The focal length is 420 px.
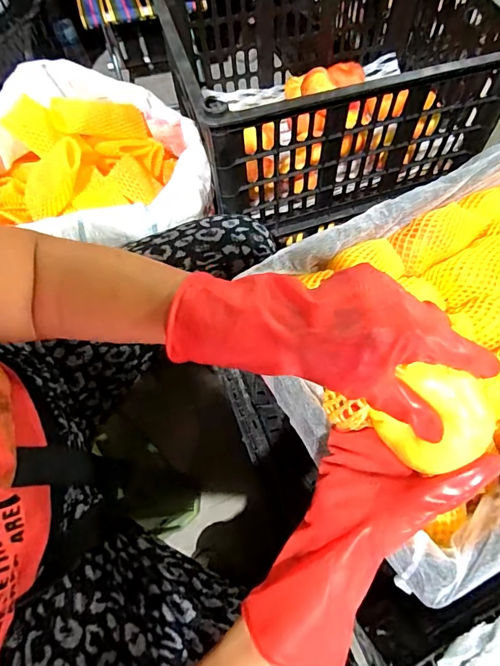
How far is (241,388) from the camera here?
0.703 meters

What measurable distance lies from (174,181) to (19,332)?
1.236 feet

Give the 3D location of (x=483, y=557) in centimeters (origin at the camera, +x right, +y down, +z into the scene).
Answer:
(18.8, 17.7, 33.9)

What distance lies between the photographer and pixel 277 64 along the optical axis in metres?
0.800

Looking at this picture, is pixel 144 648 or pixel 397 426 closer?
pixel 397 426

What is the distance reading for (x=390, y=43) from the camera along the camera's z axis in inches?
32.16

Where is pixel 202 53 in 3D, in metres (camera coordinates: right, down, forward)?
(-0.088, -0.525, 0.746)

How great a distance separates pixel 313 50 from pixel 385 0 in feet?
0.616

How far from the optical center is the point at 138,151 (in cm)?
69.3

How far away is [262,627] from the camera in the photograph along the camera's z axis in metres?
0.300

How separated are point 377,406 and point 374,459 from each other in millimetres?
70

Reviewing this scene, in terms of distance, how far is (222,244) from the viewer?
0.487 metres

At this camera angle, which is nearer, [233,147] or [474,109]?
[233,147]

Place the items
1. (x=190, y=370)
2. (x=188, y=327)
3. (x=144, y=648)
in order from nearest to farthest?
1. (x=188, y=327)
2. (x=144, y=648)
3. (x=190, y=370)

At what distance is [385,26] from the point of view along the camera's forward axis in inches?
31.95

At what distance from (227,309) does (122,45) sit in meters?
1.574

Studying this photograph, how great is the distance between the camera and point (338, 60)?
83.3 centimetres

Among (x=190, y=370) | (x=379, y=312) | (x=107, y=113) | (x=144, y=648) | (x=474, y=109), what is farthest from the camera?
(x=190, y=370)

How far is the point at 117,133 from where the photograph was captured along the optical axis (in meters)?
0.688

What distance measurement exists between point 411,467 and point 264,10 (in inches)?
30.85

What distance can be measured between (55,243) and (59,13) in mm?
1287

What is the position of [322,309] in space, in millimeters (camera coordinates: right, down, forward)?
(45, -15, 248)
